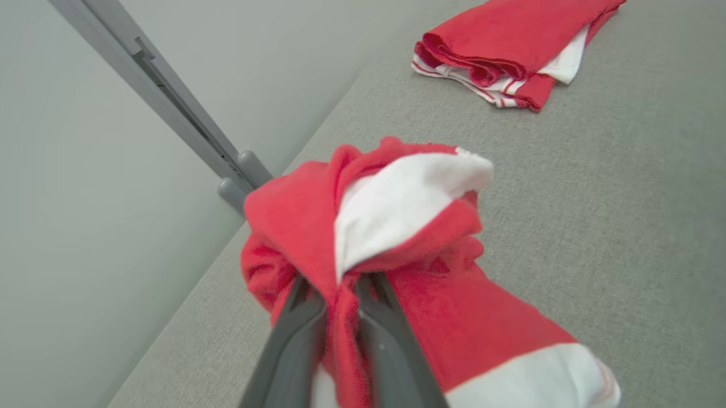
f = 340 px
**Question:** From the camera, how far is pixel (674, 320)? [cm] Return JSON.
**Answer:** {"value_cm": 24.4}

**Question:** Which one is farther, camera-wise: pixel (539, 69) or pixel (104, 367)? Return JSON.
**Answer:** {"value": "pixel (104, 367)"}

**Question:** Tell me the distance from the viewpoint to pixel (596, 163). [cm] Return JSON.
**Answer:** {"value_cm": 32.2}

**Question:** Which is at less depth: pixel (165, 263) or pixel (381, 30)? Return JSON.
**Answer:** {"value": "pixel (165, 263)"}

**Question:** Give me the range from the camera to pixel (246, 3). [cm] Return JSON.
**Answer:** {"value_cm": 61.1}

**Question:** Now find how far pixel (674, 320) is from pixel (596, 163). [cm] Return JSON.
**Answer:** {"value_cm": 14.4}

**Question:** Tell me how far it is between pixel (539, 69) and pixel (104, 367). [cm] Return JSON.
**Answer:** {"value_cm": 81.1}

